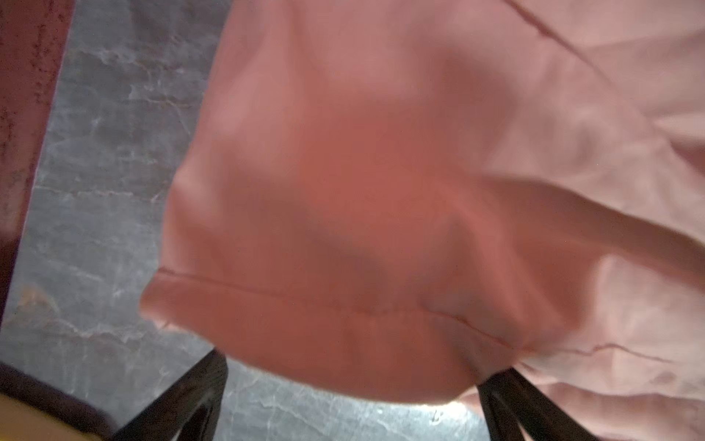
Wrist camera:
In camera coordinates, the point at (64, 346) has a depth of 14 cm.
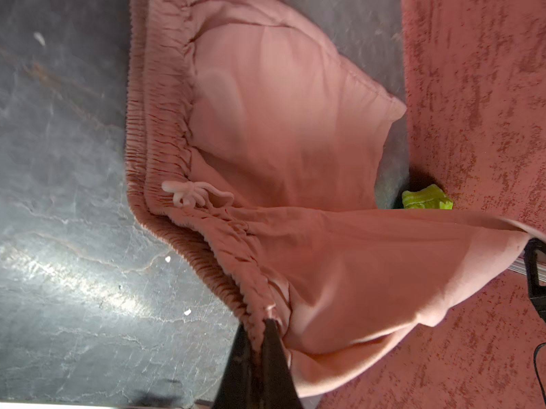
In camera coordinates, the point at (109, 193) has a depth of 18 cm.
